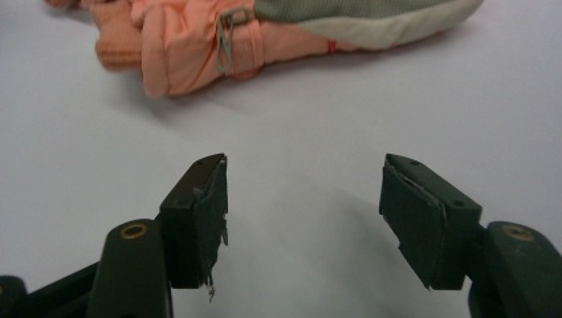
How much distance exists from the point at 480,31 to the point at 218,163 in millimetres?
186

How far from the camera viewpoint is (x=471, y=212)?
66 millimetres

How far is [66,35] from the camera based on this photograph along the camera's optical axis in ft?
0.700

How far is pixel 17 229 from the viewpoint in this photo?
14.0 centimetres

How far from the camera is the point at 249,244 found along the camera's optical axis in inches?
5.07

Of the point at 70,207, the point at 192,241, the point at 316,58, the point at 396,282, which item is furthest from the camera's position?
the point at 316,58

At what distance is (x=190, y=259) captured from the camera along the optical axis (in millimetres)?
68

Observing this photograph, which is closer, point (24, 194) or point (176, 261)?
point (176, 261)

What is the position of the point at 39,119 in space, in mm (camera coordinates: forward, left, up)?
(174, 147, 24)

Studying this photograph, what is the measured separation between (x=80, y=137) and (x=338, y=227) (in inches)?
5.99

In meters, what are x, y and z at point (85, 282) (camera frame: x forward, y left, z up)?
(0.062, 0.042, -0.027)

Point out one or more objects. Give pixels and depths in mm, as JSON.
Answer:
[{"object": "glove", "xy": [279, 32], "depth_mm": 148}]

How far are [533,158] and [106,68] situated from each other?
0.217 metres

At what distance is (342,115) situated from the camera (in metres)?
0.156

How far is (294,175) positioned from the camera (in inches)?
5.62

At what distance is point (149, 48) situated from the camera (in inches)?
5.40

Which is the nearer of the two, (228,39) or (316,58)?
(228,39)

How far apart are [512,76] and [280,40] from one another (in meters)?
0.130
